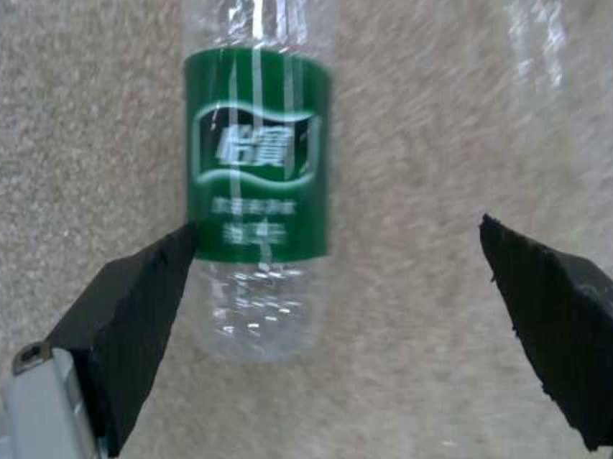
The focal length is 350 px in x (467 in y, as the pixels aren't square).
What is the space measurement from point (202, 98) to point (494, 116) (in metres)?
0.155

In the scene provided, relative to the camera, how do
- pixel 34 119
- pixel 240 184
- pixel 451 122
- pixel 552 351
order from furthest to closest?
pixel 451 122
pixel 34 119
pixel 240 184
pixel 552 351

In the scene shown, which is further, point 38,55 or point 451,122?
point 451,122

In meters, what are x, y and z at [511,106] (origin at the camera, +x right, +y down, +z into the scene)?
(0.114, -0.051, 0.191)

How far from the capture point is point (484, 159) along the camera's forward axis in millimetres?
191

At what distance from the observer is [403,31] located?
176mm

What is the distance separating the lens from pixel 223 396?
172 millimetres

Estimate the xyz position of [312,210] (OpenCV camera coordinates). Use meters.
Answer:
(0.002, -0.005, 0.134)

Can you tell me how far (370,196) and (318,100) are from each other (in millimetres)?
59

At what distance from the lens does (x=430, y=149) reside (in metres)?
0.184

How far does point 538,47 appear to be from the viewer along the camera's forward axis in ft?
0.629

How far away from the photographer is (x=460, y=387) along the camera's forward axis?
0.655 feet

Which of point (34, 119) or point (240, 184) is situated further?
point (34, 119)

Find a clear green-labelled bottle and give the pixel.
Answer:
(258, 156)

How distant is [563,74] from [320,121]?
157 mm

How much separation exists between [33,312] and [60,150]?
54mm

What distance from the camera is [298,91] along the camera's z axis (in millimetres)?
127

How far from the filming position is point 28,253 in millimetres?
150
